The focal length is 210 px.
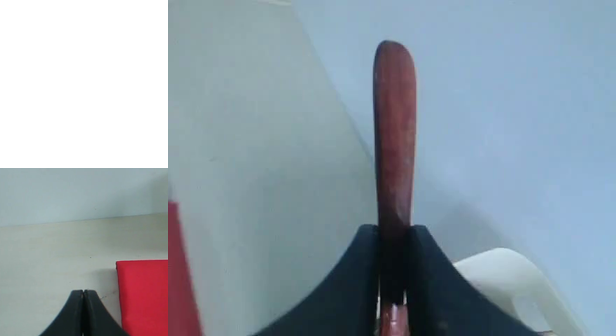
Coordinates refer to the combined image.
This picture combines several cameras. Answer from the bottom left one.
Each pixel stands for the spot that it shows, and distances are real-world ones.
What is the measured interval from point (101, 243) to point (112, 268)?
110mm

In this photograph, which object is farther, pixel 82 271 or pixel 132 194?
pixel 132 194

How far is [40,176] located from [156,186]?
33.3cm

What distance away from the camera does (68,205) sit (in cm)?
66.2

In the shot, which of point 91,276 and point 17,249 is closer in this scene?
point 91,276

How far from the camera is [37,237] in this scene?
0.624 meters

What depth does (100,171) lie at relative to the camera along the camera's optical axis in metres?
0.598

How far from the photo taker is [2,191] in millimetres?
649

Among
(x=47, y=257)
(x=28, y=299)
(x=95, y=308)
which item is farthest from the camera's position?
(x=47, y=257)

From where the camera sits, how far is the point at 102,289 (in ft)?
1.327

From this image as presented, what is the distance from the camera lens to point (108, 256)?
19.53 inches

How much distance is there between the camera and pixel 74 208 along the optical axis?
26.25 inches

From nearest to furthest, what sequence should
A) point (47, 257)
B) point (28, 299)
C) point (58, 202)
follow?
point (28, 299) < point (47, 257) < point (58, 202)

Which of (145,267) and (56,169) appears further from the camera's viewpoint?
(56,169)

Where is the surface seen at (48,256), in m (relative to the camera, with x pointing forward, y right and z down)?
(0.528, -0.089, 0.011)

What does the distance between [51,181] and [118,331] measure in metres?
0.603

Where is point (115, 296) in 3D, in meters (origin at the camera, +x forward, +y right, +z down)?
(0.385, 0.056, 0.080)

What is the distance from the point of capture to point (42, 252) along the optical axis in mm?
547

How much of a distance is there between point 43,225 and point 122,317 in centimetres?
45.0

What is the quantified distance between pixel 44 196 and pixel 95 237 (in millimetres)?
211

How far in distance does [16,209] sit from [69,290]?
15.30 inches

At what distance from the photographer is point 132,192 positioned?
2.058ft

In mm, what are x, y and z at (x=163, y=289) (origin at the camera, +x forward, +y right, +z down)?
(361, 133, 63)
